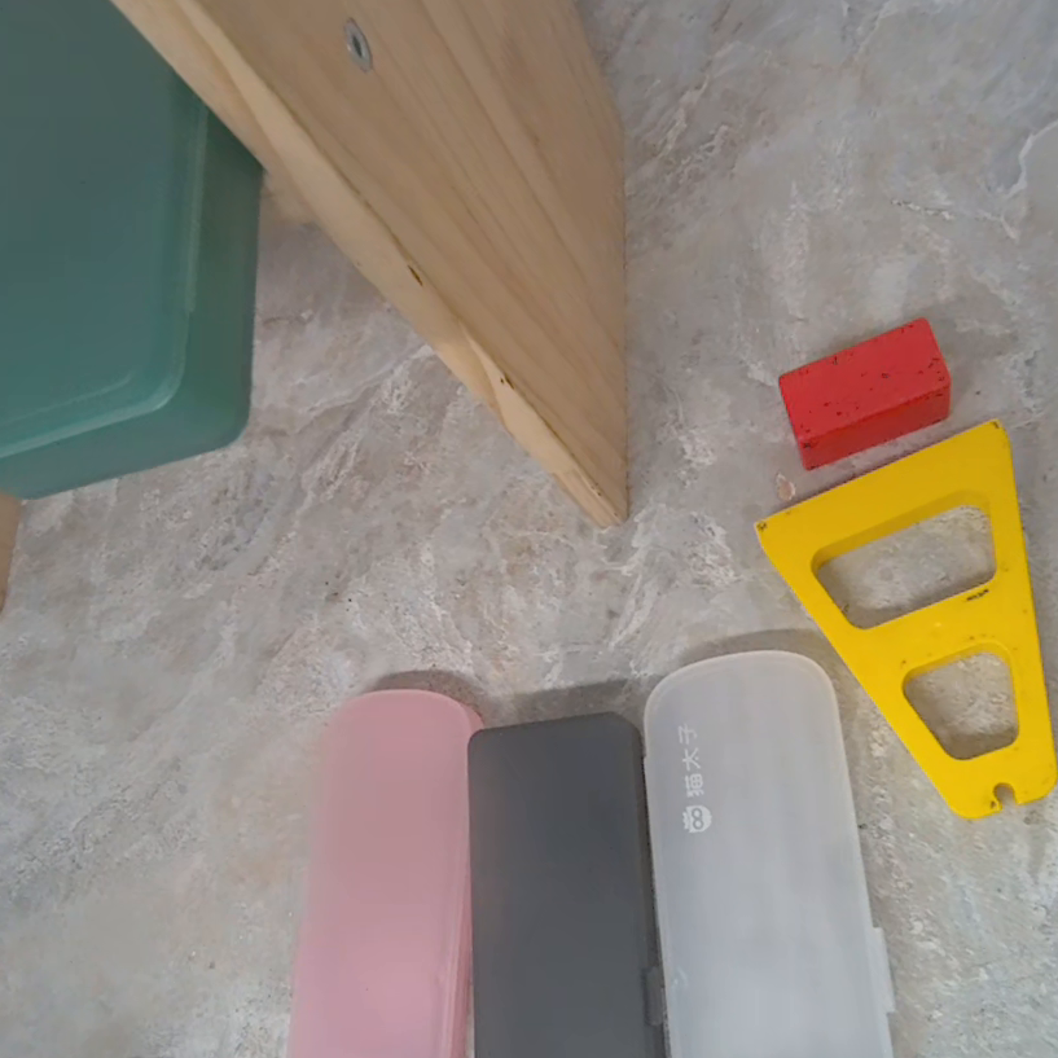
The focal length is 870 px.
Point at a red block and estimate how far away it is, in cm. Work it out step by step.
Position in the image: (876, 391)
Edge pixels: (791, 422), (946, 364)
Apparent size = sqrt((946 - 791)**2 + (422 - 364)**2) = 165 px
Physical size ~ 5.9 cm
Distance from the camera = focal length * physical size / apparent size = 870 * 5.9 / 165 = 31.1 cm
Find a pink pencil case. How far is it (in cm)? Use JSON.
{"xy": [374, 1050], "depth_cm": 35.5}
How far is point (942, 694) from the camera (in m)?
0.323
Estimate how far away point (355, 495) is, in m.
0.444
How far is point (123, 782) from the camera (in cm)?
45.4
